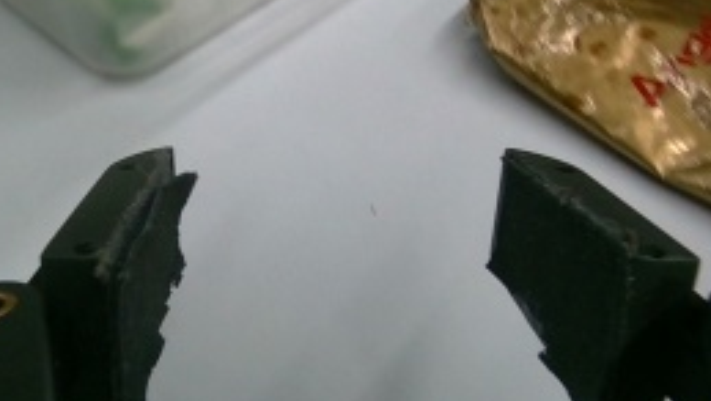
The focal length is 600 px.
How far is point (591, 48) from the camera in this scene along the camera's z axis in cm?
21.8

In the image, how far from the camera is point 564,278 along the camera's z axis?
8.7 centimetres

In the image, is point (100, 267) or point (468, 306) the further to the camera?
point (468, 306)

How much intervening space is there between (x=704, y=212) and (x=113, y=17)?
0.681ft

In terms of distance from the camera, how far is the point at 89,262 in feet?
0.21

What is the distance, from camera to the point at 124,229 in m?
0.07

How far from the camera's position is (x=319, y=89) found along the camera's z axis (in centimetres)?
23.9

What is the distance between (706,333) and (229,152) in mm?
171

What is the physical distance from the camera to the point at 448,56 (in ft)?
0.83

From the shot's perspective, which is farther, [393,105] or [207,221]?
[393,105]

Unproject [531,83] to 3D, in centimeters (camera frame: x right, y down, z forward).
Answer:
(6.3, -4.3, 22.2)

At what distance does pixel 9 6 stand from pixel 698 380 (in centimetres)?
30.6

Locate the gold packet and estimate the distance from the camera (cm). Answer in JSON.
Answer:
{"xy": [693, 100], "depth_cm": 20.3}

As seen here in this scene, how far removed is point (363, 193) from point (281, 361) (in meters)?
0.07

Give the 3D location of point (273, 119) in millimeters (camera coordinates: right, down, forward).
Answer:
(-32, -31, 227)

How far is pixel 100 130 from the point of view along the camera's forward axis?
0.22 metres

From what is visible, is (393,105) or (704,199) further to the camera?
(393,105)

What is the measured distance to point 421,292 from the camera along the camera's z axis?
0.18 m
